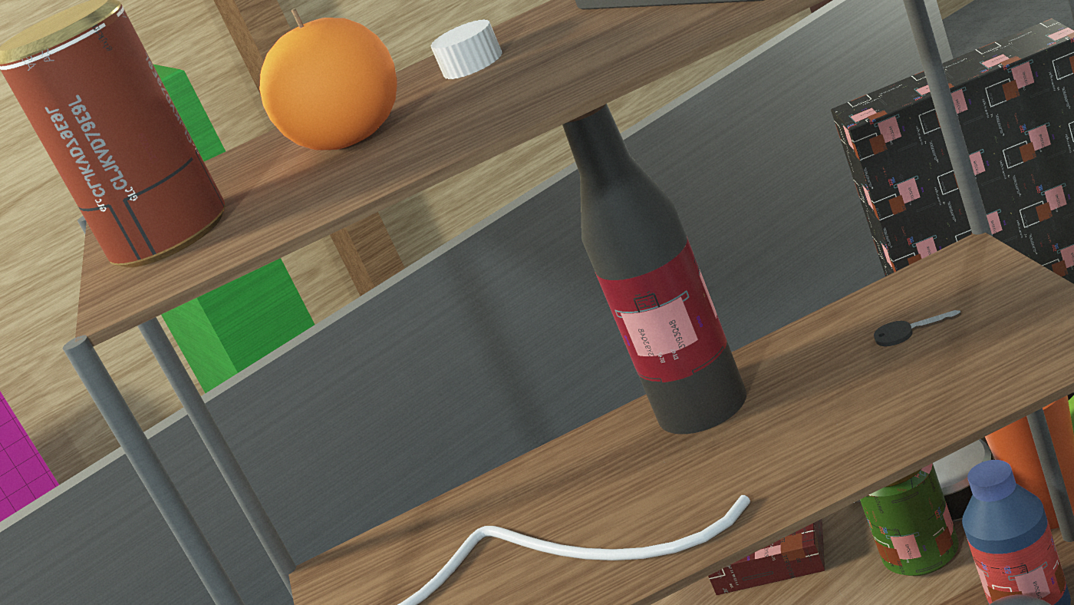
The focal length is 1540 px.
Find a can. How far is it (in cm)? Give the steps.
Position in the image: (113, 132)
Edges: (50, 17), (174, 253)
Size in pixels = √((174 - 50)² + (253 - 17)²) = 267 px
Real size ≈ 12.9 cm
Depth = focal length · real size / size in pixels = 1540 · 12.9 / 267 = 74.4 cm
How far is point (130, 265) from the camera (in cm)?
77.2
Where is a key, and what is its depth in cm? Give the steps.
Position in the image: (906, 329)
Edges: (875, 338), (956, 317)
Size in pixels = √((956 - 875)² + (338 - 317)²) = 84 px
Real size ≈ 5.2 cm
Depth = focal length · real size / size in pixels = 1540 · 5.2 / 84 = 95.3 cm
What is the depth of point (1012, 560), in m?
1.060
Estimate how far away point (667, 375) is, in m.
0.943
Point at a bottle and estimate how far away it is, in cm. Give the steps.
Position in the image: (652, 282)
Edges: (602, 288), (692, 252)
Size in pixels = √((692 - 602)² + (288 - 252)²) = 97 px
Real size ≈ 5.9 cm
Depth = focal length · real size / size in pixels = 1540 · 5.9 / 97 = 93.7 cm
